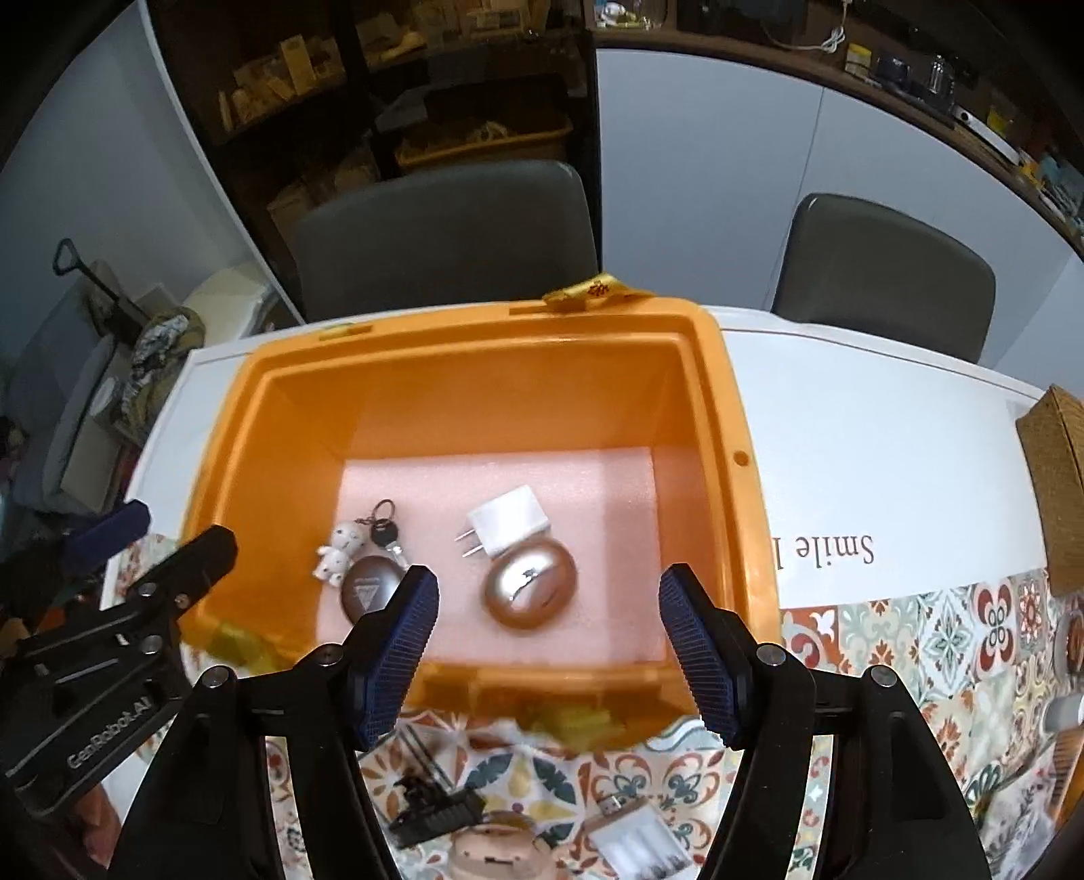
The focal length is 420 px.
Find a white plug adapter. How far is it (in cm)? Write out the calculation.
Pixel: (509, 524)
Edges: (487, 502), (510, 545)
Size in pixels = √((510 − 487)² + (545 − 502)²) = 49 px
True size ≈ 3.3 cm
Distance = focal length × true size / size in pixels = 420 × 3.3 / 49 = 28.3 cm
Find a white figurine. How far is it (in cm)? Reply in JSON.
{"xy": [335, 556], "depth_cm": 27.3}
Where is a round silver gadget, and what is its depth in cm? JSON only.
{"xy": [532, 585], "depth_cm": 24.6}
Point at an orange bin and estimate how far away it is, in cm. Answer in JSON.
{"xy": [738, 433], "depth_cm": 16.4}
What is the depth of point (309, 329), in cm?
44.3
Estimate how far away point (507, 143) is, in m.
0.651
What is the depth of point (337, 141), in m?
0.782
